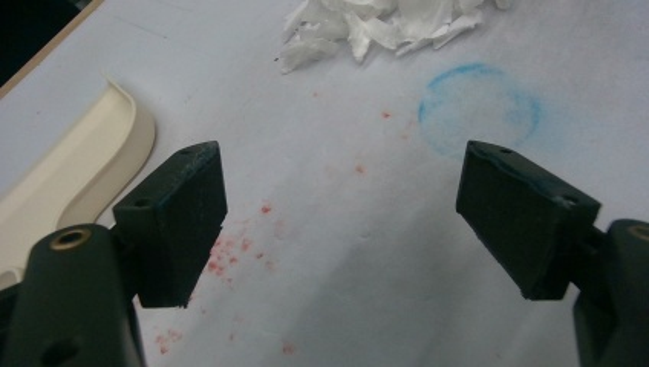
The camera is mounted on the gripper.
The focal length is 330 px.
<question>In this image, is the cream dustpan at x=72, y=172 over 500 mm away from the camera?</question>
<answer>No.</answer>
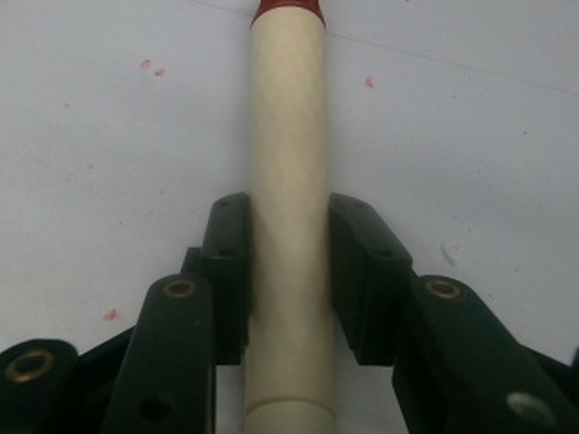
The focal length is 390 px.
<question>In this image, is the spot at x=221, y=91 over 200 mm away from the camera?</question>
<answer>No.</answer>
